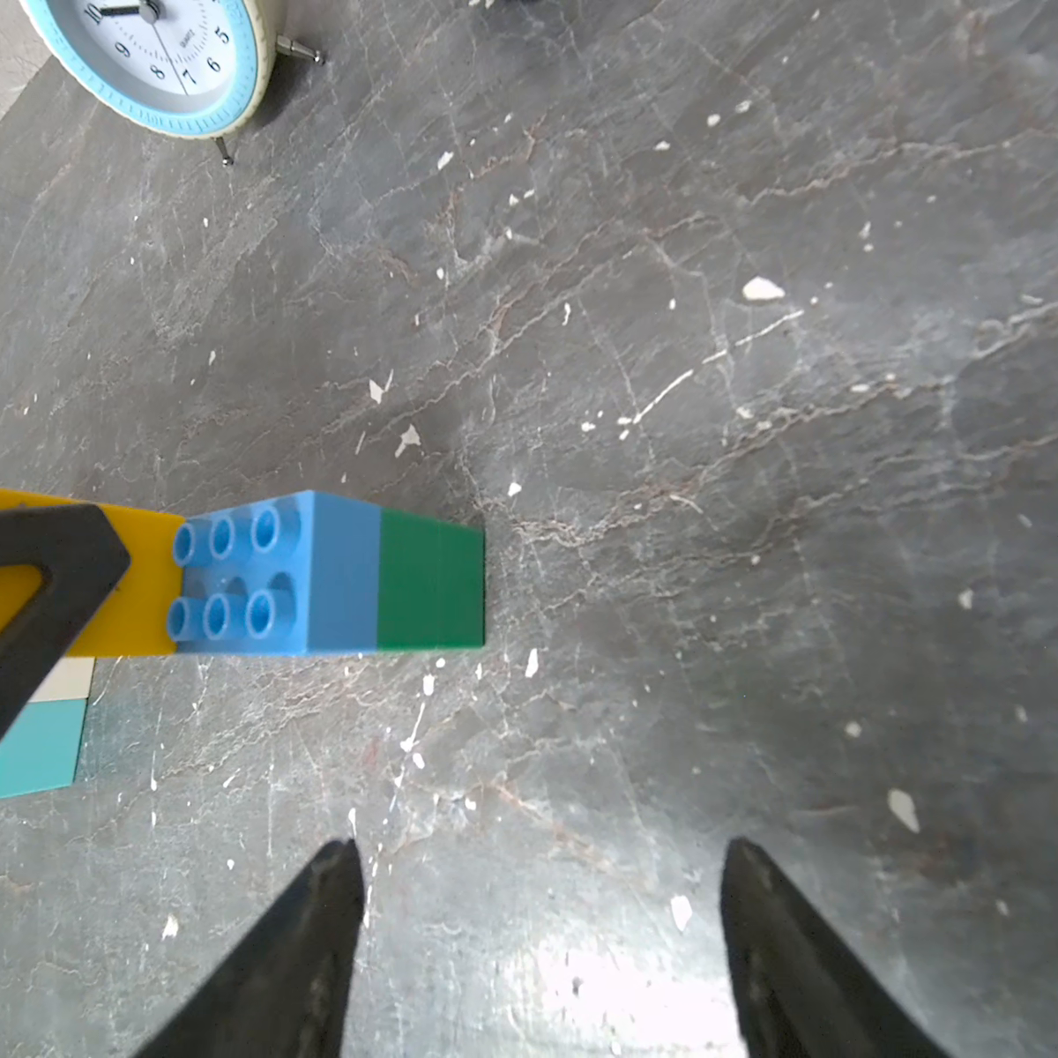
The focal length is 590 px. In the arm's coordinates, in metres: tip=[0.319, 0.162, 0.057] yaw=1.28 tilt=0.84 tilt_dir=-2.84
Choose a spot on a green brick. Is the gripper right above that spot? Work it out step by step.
Green brick: pixel (429, 583)
Spot straight below the gripper: (659, 808)
Gap right in the image: about -0.051 m
Gap up in the image: about 0.048 m
Image right, in the arm's axes = (cos(yaw), sin(yaw)) = (cos(1.28), sin(1.28)) = (0.287, 0.958)
Image up, in the arm's axes = (-sin(yaw), cos(yaw)) = (-0.958, 0.287)
Move = gap right * image right + gap up * image up = -0.051 * (0.287, 0.958) + 0.048 * (-0.958, 0.287) = (-0.061, -0.035) m
Goal = tip + move = (0.319, 0.162) + (-0.061, -0.035) = (0.258, 0.127) m
Length of the move = sqrt((-0.061)^2 + (-0.035)^2) = 0.070 m
Lined up (within 0.02 m)? 0.070 >= 0.02, so no
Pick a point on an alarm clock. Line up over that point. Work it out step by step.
Alarm clock: pixel (162, 55)
Spot straight below the gripper: (659, 808)
Gap right in the image: about -0.171 m
Gap up in the image: about 0.242 m
Image right, in the arm's axes = (cos(yaw), sin(yaw)) = (cos(1.28), sin(1.28)) = (0.287, 0.958)
Image up, in the arm's axes = (-sin(yaw), cos(yaw)) = (-0.958, 0.287)
Move = gap right * image right + gap up * image up = -0.171 * (0.287, 0.958) + 0.242 * (-0.958, 0.287) = (-0.281, -0.094) m
Goal = tip + move = (0.319, 0.162) + (-0.281, -0.094) = (0.038, 0.068) m
Length of the move = sqrt((-0.281)^2 + (-0.094)^2) = 0.296 m
Lined up before the move (within 0.02 m)? 0.296 >= 0.02, so no
